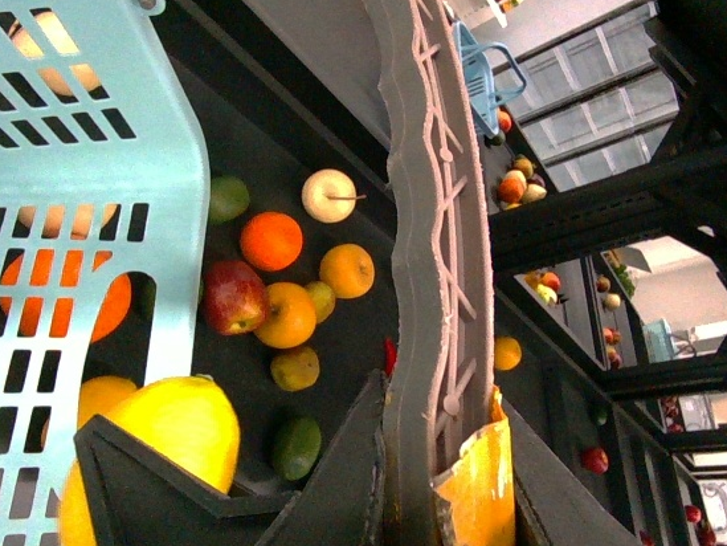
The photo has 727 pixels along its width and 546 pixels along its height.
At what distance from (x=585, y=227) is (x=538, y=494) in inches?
42.66

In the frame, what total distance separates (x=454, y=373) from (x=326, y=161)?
797 millimetres

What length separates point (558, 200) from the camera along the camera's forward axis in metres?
1.03

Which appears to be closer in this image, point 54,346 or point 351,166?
point 54,346

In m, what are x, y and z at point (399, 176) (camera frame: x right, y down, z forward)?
(0.006, -0.017, 0.094)

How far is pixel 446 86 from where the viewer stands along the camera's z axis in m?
0.10

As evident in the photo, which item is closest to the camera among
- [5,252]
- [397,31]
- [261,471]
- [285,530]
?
[285,530]

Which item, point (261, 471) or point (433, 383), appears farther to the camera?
point (261, 471)

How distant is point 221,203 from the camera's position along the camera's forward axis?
645 mm

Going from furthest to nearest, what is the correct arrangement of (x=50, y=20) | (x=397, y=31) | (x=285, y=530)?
1. (x=50, y=20)
2. (x=397, y=31)
3. (x=285, y=530)

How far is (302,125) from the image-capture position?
2.591 ft

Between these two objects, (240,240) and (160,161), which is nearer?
(160,161)

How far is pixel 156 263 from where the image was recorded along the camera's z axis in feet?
0.94

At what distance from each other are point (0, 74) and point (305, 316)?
0.45m

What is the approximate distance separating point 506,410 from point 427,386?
16mm

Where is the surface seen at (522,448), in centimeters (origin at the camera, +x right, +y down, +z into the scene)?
(2.3, 2.5, 7.4)

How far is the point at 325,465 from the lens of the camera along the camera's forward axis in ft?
0.23

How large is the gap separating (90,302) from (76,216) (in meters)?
0.05

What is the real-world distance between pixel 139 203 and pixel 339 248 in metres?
0.52

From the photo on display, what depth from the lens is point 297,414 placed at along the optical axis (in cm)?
68.7

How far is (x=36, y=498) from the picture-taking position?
249 millimetres

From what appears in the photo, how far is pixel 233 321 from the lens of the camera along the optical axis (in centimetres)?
59.4

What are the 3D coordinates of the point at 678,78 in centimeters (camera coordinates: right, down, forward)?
(65.4, -40.3, 107.0)
